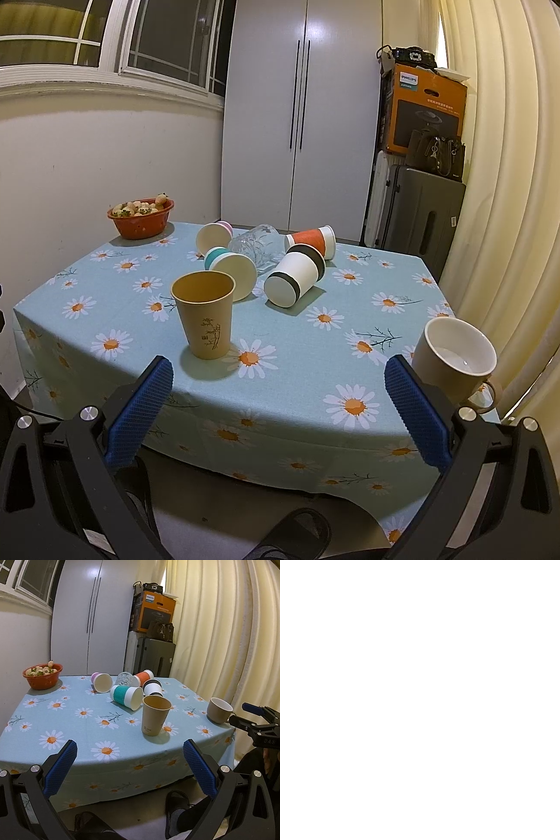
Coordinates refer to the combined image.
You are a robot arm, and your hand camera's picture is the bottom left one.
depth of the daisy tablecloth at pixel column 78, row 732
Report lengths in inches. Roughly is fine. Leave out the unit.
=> 11
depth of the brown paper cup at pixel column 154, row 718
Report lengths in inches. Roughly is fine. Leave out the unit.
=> 12
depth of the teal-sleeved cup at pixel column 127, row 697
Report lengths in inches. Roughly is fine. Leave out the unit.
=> 16
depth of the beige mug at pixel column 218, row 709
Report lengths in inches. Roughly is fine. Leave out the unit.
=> 16
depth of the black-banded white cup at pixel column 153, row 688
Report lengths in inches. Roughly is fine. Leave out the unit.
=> 18
